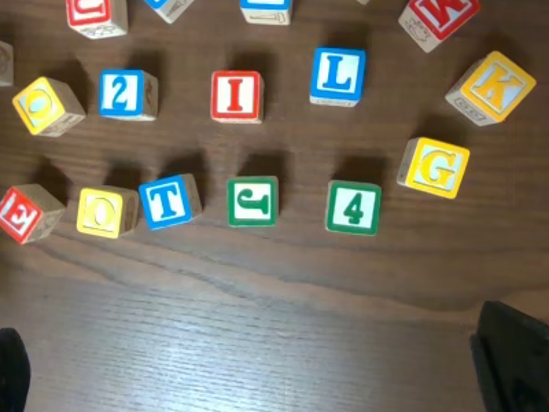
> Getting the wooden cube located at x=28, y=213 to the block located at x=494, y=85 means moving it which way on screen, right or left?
right
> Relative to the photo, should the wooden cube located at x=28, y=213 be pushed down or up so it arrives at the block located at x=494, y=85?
up
